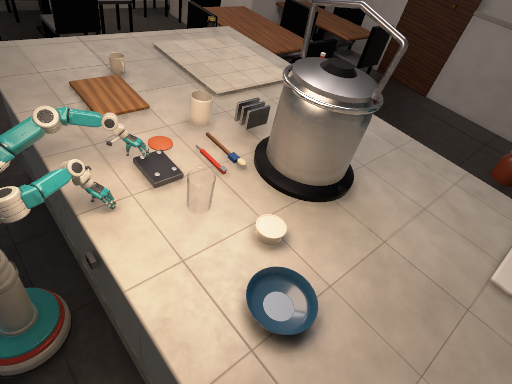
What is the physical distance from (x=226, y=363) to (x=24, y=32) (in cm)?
479.7

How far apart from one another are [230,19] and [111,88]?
86.41 inches

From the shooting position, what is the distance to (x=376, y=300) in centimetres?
111.2

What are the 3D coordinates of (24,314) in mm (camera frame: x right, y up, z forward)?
(-1008, -533, 1453)

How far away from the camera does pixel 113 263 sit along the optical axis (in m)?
1.027

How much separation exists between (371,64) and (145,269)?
3.927m

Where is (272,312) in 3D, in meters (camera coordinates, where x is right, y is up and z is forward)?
(0.050, -0.362, 1.003)

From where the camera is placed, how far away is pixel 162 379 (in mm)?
1247

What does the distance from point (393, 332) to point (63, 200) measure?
1500 mm

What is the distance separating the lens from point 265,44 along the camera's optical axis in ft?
10.218

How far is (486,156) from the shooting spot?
3976mm

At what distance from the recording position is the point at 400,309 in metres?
1.105

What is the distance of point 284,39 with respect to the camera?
332.4cm

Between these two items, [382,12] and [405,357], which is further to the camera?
[382,12]

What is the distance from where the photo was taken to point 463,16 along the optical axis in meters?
4.299

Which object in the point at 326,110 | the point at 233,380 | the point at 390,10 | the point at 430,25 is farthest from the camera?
the point at 390,10

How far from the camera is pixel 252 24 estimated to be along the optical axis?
3.479 meters

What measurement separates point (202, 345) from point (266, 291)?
0.826ft

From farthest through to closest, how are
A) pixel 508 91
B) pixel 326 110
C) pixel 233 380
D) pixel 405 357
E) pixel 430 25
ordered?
pixel 430 25
pixel 508 91
pixel 326 110
pixel 405 357
pixel 233 380

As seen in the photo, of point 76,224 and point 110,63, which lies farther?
point 110,63

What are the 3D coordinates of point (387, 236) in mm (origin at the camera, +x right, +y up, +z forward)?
(530, -179, 1346)

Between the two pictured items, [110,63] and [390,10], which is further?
[390,10]

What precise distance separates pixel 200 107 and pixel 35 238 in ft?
4.482
